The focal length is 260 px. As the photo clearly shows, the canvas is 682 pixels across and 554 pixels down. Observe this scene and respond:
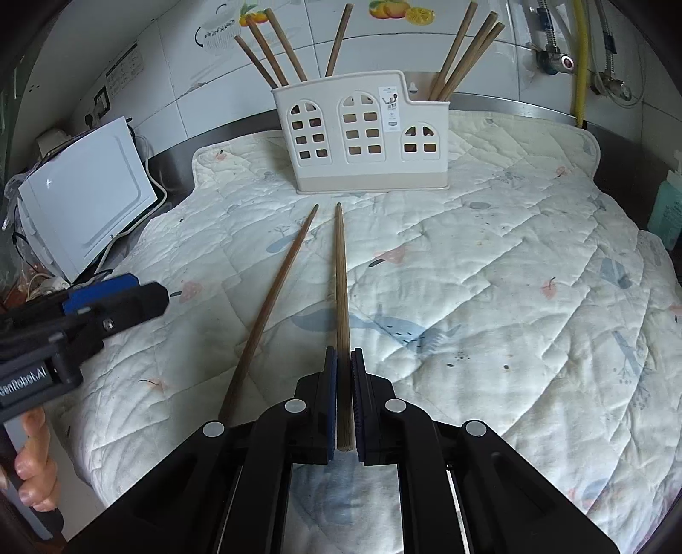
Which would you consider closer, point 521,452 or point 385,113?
point 521,452

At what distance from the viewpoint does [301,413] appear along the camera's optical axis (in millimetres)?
75

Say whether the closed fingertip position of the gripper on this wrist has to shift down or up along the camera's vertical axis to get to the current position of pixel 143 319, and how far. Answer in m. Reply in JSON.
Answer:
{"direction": "up", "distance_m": 0.022}

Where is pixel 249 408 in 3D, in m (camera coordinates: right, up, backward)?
(-0.049, -0.065, -0.127)

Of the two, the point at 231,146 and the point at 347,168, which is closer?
the point at 347,168

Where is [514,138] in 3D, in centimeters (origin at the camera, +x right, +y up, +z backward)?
(27.1, 23.5, -28.9)

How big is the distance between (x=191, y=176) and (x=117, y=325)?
561 mm

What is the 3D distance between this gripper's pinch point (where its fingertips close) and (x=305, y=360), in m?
0.03

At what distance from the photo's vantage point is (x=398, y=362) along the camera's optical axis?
135mm

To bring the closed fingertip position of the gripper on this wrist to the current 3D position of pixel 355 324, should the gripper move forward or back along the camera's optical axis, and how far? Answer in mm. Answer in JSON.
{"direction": "forward", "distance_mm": 28}

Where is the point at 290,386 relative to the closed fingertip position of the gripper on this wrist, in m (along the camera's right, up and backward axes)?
(-0.028, -0.016, -0.004)

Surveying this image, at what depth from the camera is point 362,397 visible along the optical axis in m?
0.09

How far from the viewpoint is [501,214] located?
0.723 feet

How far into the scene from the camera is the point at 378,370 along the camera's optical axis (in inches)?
5.26

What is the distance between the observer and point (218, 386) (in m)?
0.14

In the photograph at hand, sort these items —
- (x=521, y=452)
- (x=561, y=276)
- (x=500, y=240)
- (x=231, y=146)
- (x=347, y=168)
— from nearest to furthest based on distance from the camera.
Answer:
(x=521, y=452) → (x=561, y=276) → (x=500, y=240) → (x=347, y=168) → (x=231, y=146)

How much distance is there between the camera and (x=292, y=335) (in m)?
0.16

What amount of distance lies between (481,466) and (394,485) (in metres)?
0.06

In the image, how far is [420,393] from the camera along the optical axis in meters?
0.12

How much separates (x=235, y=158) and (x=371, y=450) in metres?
0.52

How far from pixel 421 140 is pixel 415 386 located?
0.25 m

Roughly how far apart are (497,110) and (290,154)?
1.066ft

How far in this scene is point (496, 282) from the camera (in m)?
0.16

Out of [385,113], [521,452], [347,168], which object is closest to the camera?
[521,452]

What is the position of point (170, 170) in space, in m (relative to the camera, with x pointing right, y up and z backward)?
(-0.422, 0.297, -0.501)

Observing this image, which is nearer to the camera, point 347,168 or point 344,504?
point 344,504

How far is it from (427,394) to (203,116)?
60.8 centimetres
